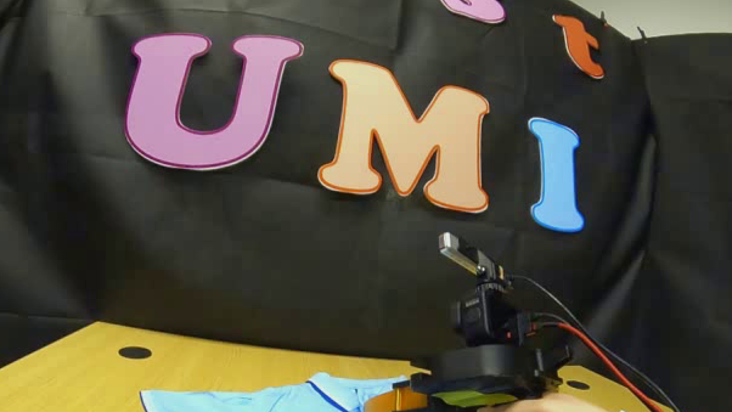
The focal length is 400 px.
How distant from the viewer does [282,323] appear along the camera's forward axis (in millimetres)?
617

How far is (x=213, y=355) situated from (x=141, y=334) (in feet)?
0.490

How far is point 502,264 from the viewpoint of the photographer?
2.378ft

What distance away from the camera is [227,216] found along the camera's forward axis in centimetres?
62.1

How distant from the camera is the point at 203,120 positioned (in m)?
0.626

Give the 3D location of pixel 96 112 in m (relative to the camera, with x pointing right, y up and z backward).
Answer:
(-0.472, 0.229, -0.577)

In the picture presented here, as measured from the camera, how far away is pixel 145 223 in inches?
22.96

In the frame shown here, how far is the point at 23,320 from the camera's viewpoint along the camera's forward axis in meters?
0.478

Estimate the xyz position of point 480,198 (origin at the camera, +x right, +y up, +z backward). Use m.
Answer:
(0.221, 0.023, -0.731)

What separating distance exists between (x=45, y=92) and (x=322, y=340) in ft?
2.550

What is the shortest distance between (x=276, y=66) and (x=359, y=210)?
1.121 feet

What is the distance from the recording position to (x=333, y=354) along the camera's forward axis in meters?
0.632

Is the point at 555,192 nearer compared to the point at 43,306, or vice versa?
the point at 43,306

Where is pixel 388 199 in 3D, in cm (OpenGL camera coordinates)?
(4.0, 1.3, -69.1)

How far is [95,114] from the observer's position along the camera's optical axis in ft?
1.891

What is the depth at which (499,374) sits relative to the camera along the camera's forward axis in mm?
220

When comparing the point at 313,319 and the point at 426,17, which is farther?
the point at 426,17

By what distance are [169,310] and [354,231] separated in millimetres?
356

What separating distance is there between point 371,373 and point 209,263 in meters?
0.340

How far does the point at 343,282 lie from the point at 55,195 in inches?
21.99

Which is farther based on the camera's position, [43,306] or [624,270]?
[624,270]
